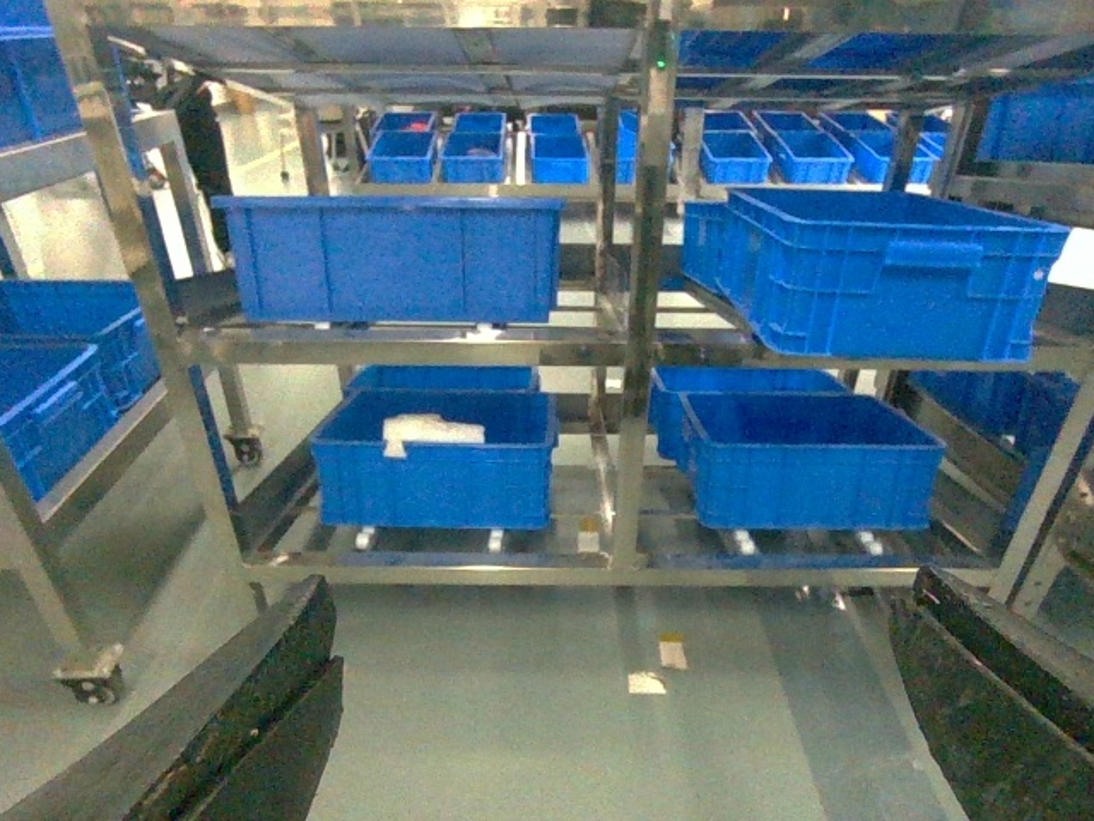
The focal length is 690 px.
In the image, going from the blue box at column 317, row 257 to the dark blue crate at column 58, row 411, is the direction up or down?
Down.
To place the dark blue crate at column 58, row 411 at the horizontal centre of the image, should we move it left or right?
Right.
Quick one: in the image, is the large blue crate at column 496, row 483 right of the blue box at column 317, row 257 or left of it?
Right.
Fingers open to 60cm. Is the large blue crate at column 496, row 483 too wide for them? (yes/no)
No.
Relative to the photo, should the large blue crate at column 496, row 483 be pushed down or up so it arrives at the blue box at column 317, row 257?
Up.
